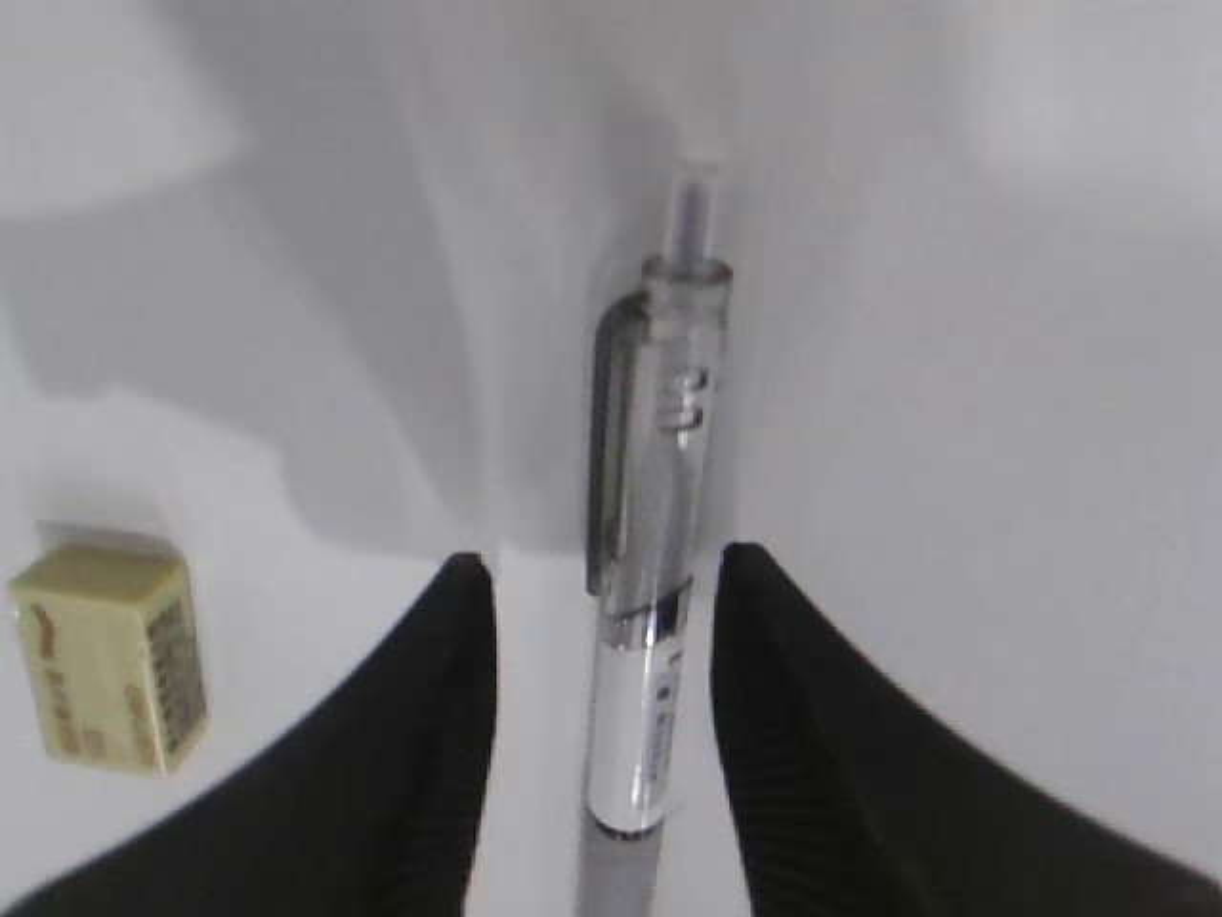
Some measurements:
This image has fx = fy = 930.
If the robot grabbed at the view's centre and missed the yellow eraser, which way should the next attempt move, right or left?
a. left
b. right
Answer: a
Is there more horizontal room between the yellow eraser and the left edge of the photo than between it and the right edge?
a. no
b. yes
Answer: a
